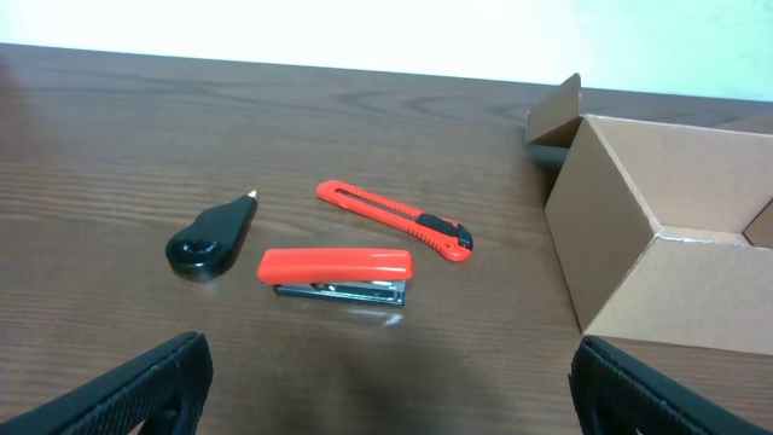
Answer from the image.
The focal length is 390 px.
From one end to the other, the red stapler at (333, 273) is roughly 10 cm.
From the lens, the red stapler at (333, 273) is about 26 cm away.
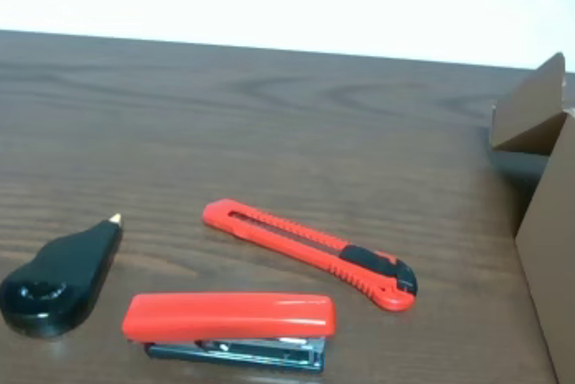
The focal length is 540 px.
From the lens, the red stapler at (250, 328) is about 26 cm away.
